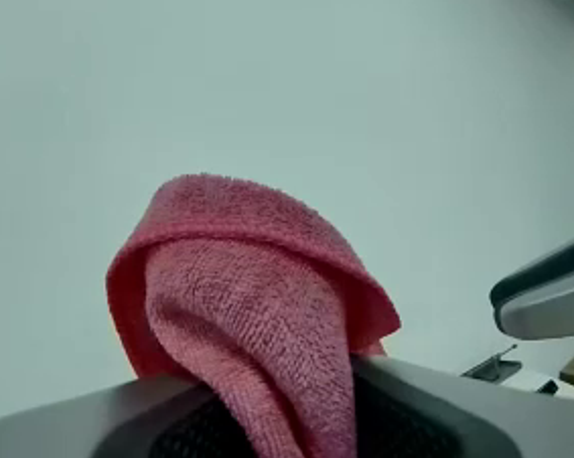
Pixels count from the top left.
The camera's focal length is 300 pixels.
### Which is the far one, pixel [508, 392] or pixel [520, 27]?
I'd go with pixel [520, 27].

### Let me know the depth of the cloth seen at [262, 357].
I'd estimate 7.8 centimeters.

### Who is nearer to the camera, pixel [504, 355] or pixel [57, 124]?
Pretty sure it's pixel [57, 124].

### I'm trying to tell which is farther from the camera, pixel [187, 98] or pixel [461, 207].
Pixel [461, 207] is farther.

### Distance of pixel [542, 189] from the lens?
Depth: 107.3 centimeters.

